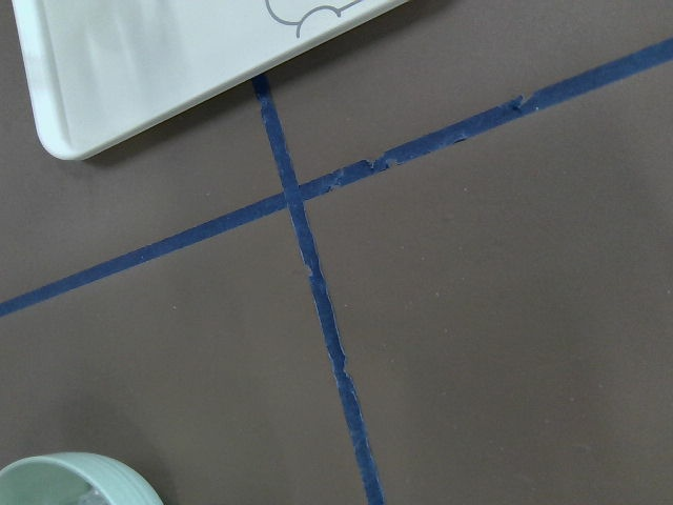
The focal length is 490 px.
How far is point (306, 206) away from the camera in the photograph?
11.23 inches

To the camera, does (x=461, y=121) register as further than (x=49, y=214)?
No

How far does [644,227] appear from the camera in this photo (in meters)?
0.227

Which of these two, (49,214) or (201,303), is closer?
(201,303)

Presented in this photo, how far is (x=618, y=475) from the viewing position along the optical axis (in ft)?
0.744

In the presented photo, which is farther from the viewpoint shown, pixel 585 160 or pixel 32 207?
pixel 32 207

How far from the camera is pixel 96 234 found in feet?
1.112

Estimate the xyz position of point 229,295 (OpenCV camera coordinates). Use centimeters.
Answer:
(-6.7, 2.7, 30.1)

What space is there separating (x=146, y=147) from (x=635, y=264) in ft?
0.969

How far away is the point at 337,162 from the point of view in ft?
0.918

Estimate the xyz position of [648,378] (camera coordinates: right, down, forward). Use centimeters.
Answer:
(14.4, 5.9, 22.4)

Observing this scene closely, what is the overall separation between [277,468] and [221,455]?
3.8 cm

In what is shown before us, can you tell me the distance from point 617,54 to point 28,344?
16.42 inches

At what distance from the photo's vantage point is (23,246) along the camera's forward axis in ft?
1.192

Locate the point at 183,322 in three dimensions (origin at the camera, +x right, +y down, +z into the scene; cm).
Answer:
(-9.9, 4.6, 31.2)

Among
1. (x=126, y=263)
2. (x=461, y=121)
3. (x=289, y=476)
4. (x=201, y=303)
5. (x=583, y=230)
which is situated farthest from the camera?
(x=126, y=263)

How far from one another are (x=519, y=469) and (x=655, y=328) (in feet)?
0.307

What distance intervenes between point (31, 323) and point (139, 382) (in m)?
0.107

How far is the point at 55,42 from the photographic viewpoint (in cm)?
35.6

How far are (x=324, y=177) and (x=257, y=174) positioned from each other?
44mm

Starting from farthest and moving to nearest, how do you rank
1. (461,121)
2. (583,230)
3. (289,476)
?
(289,476), (461,121), (583,230)

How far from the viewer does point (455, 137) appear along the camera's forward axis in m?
0.258

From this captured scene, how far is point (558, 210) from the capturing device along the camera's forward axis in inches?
9.43
